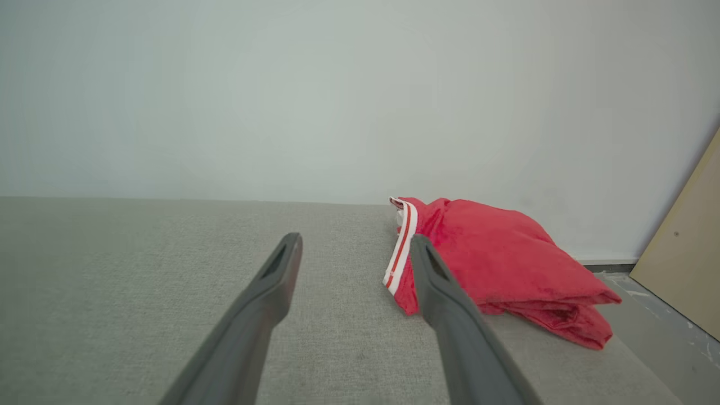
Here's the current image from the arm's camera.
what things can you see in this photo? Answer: a folded red garment with striped trim, a grey fabric-like surface, a pale wall, a light tan panel at the right edge and two dark gripper fingers.
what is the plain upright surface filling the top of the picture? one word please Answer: wall
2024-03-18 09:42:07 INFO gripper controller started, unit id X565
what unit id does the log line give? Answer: the unit id in the log is X565.
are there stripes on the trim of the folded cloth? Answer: yes, the trim has stripes running along it.
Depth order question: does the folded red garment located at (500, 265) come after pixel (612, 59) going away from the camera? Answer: No
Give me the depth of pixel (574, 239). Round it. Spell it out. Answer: Ninety-three centimetres
